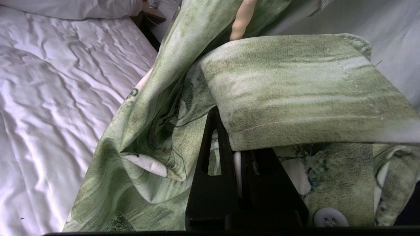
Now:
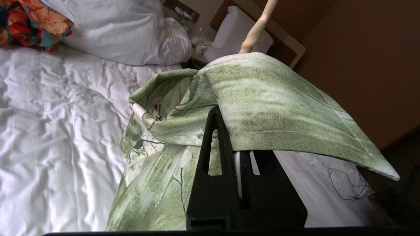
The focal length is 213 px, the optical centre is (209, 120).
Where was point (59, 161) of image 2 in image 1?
out of view
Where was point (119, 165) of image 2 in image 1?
[70, 128]
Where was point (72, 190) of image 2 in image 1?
[12, 161]
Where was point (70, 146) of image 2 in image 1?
[1, 114]
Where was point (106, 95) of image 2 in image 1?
[40, 55]
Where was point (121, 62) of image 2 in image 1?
[54, 16]
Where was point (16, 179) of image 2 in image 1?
out of view
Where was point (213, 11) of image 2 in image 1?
out of view
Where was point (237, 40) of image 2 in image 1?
out of view
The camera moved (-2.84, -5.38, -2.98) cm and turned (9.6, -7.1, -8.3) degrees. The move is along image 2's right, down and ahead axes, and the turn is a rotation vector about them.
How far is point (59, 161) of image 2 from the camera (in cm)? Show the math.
Same point in image 1: out of view, so can't triangulate
Estimated depth ≈ 44.3 cm
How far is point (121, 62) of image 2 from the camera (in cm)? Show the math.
Same point in image 1: (54, 16)
Lens distortion: small
Without the rotation = (54, 16) rotated by (-9.6, 7.1, 8.3) degrees = (111, 46)
Parallax in y = 46 − 62 = -16 px
Pixels from centre = 46 − 120 = -74 px
Depth = (focal length × move down − pixels from centre × move ahead) ÷ parallax = (213 × (-5.38) − (-74) × (-2.98)) ÷ (-16) = (-1145.94 − 220.52) ÷ (-16) = -1366.46 ÷ (-16) = 85.4 cm
